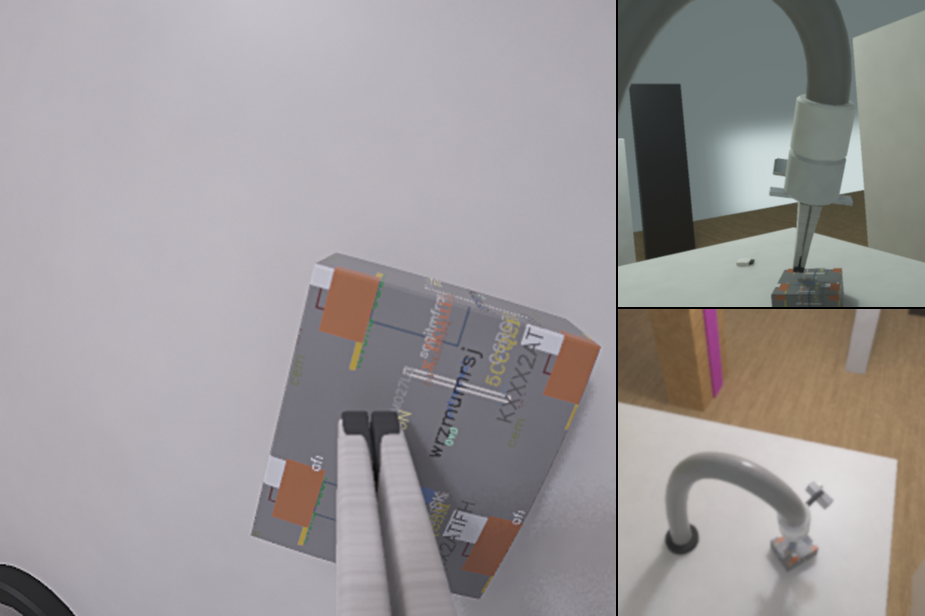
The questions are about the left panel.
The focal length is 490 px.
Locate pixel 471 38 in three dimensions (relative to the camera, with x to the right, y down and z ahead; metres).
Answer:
(0.055, -0.091, 0.143)

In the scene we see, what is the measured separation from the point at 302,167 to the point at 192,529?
16.4 cm

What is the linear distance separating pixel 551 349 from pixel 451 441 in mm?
39

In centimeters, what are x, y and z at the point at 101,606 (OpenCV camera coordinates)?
(-12.3, 17.7, 23.8)

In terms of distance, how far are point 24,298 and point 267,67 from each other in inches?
5.85

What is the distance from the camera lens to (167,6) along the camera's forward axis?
16.3cm

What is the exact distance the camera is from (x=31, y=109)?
0.604ft

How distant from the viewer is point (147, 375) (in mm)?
195

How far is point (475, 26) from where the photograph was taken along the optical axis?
142 millimetres

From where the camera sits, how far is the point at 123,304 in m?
0.191

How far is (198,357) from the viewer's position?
18.8 cm

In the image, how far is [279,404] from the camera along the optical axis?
0.184 meters

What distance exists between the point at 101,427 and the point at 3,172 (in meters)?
0.127

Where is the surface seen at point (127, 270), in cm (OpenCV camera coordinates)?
(-7.2, -1.5, 18.7)

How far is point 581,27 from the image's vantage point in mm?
133

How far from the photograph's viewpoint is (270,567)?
0.202 m
